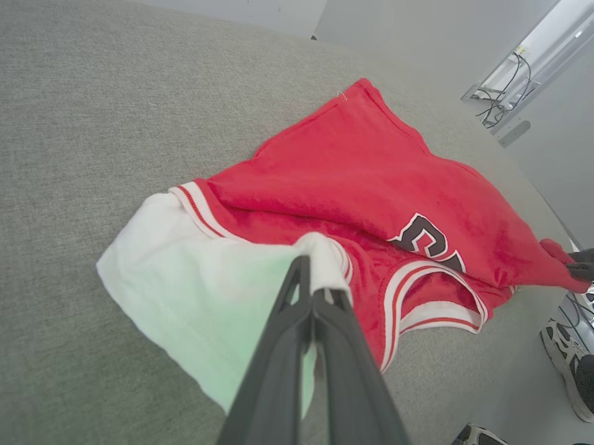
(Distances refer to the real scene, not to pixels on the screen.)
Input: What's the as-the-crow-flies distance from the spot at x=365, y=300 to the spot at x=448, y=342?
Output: 8.4 cm
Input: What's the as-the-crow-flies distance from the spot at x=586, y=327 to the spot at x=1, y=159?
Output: 136.3 cm
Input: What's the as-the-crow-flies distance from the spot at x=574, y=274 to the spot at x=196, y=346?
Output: 31.2 cm
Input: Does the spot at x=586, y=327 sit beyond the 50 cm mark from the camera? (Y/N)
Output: Y
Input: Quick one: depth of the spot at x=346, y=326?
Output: 6.9 cm
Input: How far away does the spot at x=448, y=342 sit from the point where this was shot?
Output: 23.1 cm
